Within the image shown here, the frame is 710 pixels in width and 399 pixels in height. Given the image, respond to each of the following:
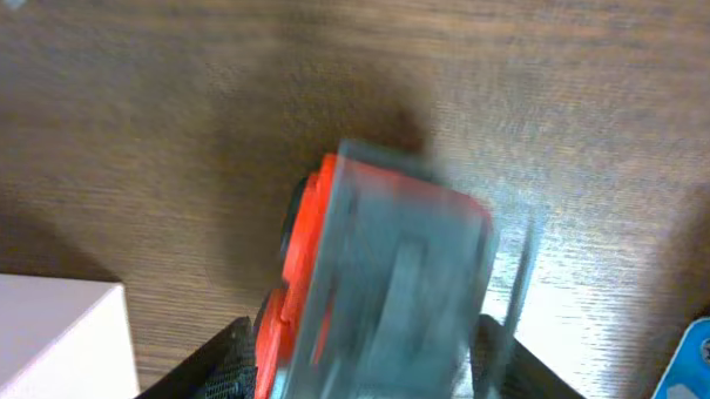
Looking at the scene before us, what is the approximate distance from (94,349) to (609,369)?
0.721 ft

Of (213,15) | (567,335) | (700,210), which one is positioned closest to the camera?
(213,15)

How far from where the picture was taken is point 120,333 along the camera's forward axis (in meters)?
0.16

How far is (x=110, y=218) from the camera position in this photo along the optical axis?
15.1 cm

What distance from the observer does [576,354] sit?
17.1 centimetres

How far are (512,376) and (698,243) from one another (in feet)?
0.47

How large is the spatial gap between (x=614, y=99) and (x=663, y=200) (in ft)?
0.15

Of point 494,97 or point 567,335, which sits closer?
point 494,97

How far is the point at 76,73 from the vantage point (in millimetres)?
133

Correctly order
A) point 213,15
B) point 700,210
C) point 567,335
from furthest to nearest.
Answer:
point 567,335, point 700,210, point 213,15

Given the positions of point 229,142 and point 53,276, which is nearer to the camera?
point 229,142

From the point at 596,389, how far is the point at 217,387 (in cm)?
18.2

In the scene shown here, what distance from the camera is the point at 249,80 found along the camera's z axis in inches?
5.23

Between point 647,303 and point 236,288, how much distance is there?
17.5 cm

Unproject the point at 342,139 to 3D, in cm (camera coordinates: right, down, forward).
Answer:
(-0.5, -2.2, 13.9)

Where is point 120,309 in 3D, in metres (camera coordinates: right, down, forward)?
(-0.101, 0.047, 0.162)

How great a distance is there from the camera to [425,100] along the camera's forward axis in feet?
0.44

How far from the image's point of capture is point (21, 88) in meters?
0.14

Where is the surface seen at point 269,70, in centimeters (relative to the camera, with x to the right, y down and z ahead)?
(-3.0, -4.5, 13.2)

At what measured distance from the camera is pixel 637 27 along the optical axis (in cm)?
12.6

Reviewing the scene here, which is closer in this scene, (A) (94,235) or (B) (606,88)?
(B) (606,88)

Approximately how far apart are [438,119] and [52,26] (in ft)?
0.45

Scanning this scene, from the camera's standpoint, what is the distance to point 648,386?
0.577 ft
